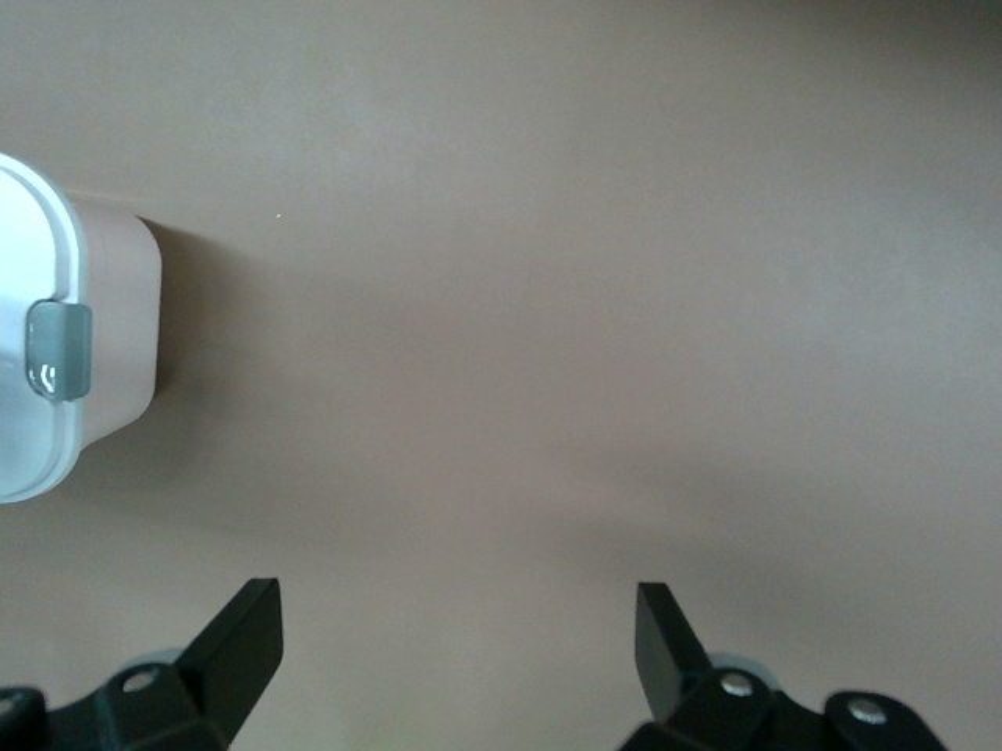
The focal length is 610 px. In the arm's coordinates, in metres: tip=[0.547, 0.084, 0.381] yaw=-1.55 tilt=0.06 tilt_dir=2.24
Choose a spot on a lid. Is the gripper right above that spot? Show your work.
Lid: at (43, 254)
Spot straight below the gripper: (509, 380)
Offset right in the picture ≈ -0.291 m
Offset up in the picture ≈ 0.106 m
Picture right, in the arm's axes = (cos(yaw), sin(yaw)) = (cos(-1.55), sin(-1.55)) = (0.021, -1.000)
Picture up, in the arm's axes = (-sin(yaw), cos(yaw)) = (1.000, 0.021)
Move = offset right * picture right + offset up * picture up = -0.291 * (0.021, -1.000) + 0.106 * (1.000, 0.021) = (0.100, 0.293) m
Goal = tip + move = (0.547, 0.084) + (0.100, 0.293) = (0.647, 0.377) m
Distance to move = sqrt(0.100^2 + 0.293^2) = 0.310 m
Lined up (within 0.02 m)? 0.310 >= 0.02, so no
